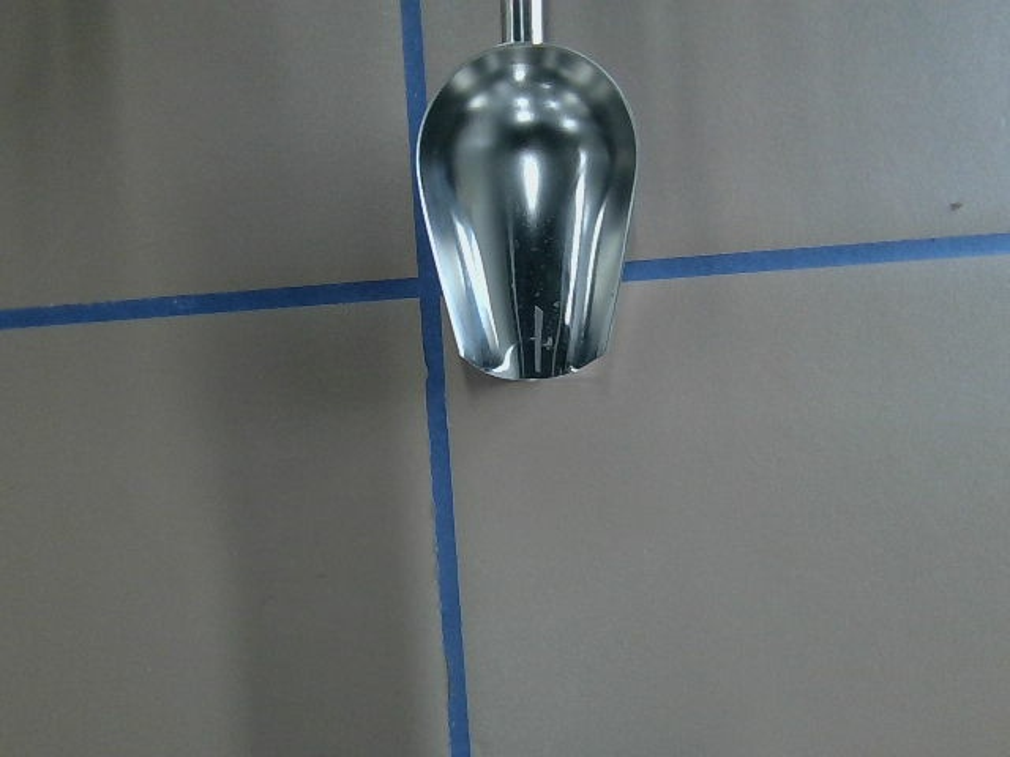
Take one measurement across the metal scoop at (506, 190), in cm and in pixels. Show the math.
True span: about 9.4 cm
Edges: (420, 190), (633, 190)
Span in the image = 633 - 420 = 213 px
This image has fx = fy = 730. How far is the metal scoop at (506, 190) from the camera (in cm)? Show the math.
Depth = focal length * true span / span in the image = 730 * 9.4 / 213 = 32.2 cm
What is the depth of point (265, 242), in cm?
36.0
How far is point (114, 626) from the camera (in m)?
0.361
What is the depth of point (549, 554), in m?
0.357
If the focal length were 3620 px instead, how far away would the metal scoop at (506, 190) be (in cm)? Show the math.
Depth = focal length * true span / span in the image = 3620 * 9.4 / 213 = 159.8 cm
